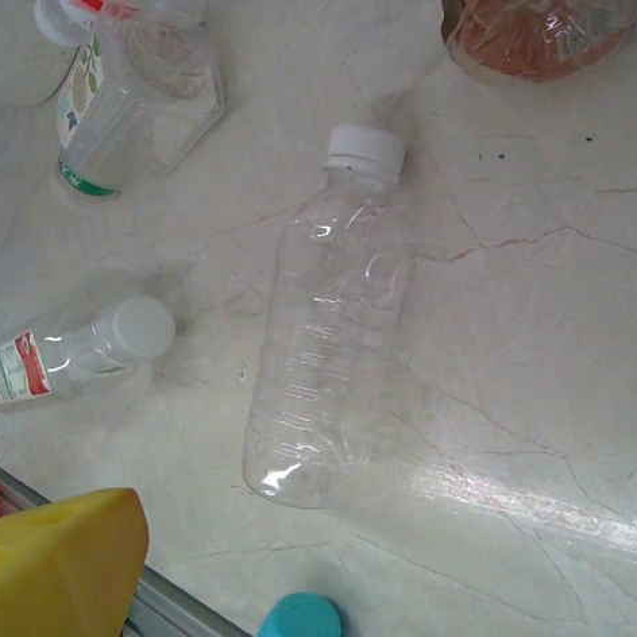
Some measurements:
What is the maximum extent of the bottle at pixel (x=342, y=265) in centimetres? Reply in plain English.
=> Roughly 18.1 cm.
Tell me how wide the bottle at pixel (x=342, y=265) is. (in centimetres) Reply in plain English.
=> 6.1 cm
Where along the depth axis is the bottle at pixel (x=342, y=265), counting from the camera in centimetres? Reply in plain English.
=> Roughly 24.8 cm.
